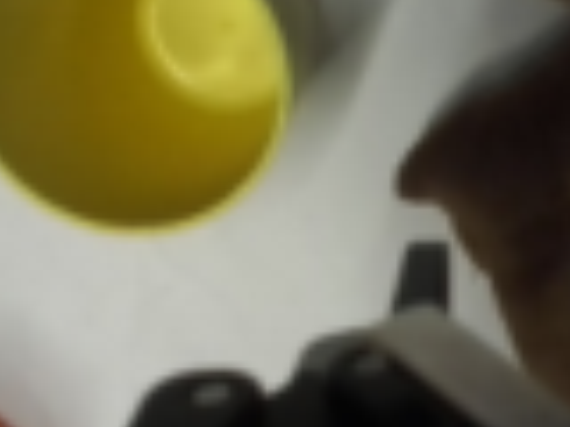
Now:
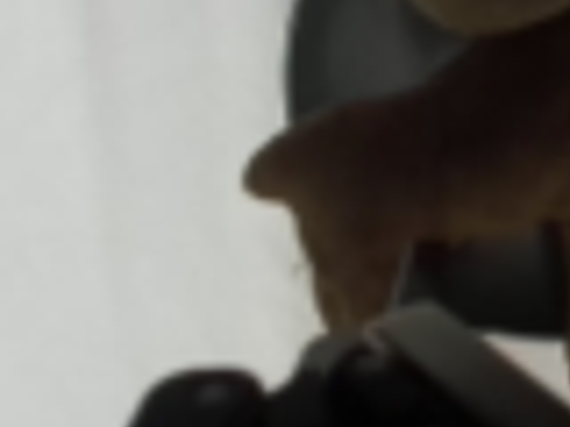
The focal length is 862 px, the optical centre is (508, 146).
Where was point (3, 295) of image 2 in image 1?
out of view
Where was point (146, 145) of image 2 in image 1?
out of view
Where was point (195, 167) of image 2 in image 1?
out of view
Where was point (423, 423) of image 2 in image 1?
on the gripper
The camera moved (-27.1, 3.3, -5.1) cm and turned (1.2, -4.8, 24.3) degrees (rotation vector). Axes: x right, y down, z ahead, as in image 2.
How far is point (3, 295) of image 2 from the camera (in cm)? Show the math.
Same point in image 1: out of view, so can't triangulate
Estimated depth ≈ 34.3 cm
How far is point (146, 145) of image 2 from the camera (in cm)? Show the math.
Same point in image 1: out of view, so can't triangulate
Estimated depth ≈ 33.0 cm
